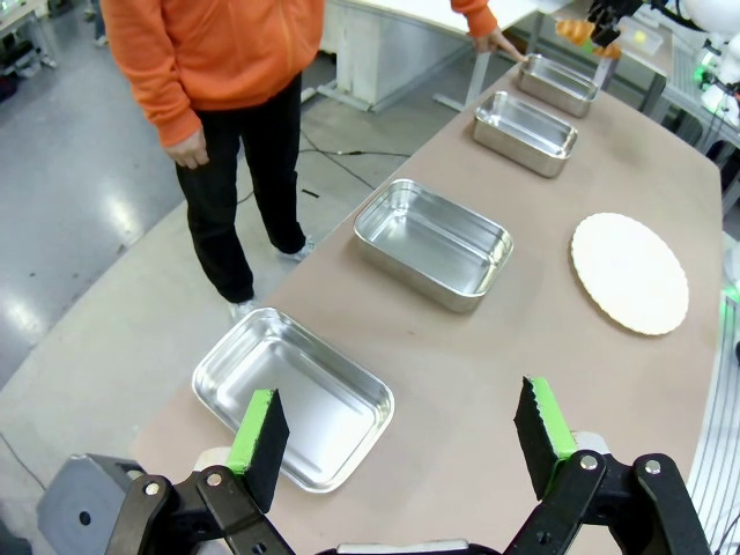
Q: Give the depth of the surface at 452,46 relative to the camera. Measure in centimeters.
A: It's roughly 253.8 cm from the lens.
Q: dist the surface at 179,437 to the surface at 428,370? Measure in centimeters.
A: Close to 29.1 cm.
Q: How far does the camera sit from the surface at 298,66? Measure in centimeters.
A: 80.9 cm from the camera.
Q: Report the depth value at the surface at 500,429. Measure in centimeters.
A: Depth: 43.7 cm.
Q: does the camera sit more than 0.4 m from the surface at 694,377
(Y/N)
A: Y.
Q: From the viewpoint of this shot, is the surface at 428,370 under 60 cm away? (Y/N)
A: Y.
